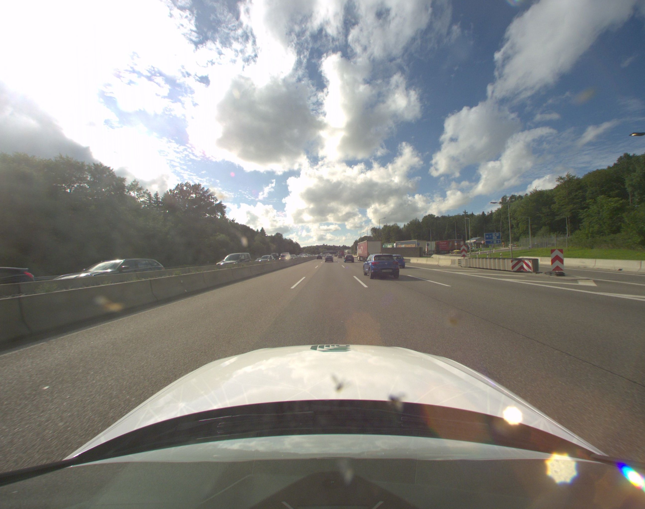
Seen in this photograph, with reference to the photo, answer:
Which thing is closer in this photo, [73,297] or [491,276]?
[73,297]

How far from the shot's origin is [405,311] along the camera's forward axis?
6.29 m

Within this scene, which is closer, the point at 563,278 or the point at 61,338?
the point at 61,338

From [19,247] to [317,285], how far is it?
43129mm

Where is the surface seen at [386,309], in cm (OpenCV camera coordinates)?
(160, 151, 652)

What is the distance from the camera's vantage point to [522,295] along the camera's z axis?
821 centimetres

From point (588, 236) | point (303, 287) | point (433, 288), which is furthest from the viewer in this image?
point (588, 236)

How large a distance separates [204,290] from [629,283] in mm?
18928

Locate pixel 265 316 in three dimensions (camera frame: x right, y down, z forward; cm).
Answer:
(-156, 158, 611)

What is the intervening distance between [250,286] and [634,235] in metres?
45.2

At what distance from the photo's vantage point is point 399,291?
32.0ft

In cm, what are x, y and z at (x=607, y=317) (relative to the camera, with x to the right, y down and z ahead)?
(625, 141, 539)

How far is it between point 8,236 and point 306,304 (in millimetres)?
45209

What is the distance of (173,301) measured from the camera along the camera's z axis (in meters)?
8.57

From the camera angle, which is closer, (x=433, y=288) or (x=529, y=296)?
(x=529, y=296)

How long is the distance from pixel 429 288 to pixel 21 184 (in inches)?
1991

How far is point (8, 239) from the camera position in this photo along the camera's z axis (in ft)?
98.7

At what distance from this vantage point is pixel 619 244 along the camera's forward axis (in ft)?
102

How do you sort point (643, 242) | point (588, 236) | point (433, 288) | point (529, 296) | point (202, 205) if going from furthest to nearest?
1. point (202, 205)
2. point (588, 236)
3. point (643, 242)
4. point (433, 288)
5. point (529, 296)

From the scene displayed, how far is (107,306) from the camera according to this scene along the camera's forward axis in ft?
22.0

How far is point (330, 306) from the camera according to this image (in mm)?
7131

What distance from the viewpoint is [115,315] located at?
6627 mm

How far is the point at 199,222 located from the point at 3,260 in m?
40.4
